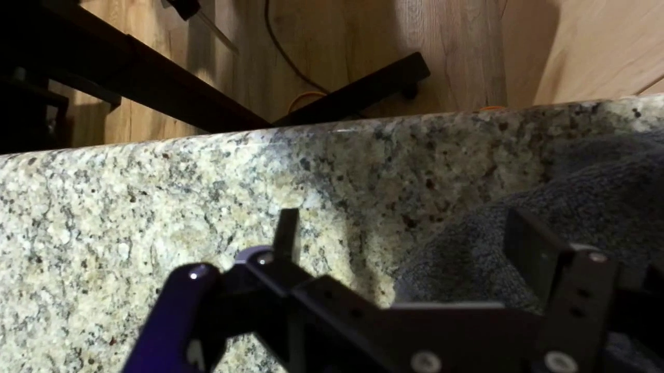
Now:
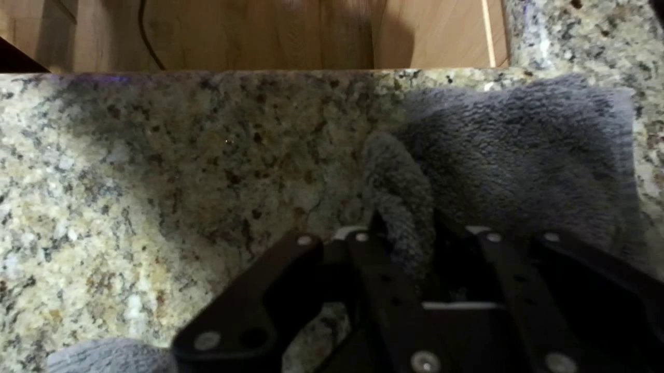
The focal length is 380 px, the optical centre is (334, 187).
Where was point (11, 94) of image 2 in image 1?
[229, 153]
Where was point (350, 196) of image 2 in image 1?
hidden
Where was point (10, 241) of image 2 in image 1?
hidden
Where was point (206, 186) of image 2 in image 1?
[386, 229]
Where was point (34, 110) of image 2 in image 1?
[246, 165]
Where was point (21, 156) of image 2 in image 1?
[240, 204]
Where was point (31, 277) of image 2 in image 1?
hidden
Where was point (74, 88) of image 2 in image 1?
[273, 146]
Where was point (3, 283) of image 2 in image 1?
hidden
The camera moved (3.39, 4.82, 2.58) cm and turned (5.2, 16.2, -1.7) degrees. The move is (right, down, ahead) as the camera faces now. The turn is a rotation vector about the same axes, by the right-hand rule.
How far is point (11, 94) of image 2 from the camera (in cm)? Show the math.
Match in image 1: (229, 153)
Lens distortion: small
Corrected for the turn = (229, 153) rotated by (-5.2, -16.2, 1.7) degrees = (101, 180)
Disparity in x = 101 - 11 = 90 px
Pixels from centre = 101 - 334 = -233 px
Depth = (focal length * move right - pixels from centre * move ahead) / disparity = (380 * 3.39 - (-233) * 2.58) / 90 = (1288.2 - (-601.14)) / 90 = 1889.34 / 90 = 21.0 cm
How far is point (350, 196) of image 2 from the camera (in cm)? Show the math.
Match in image 1: hidden, so can't triangulate
Depth by eye ≈ 20.9 cm
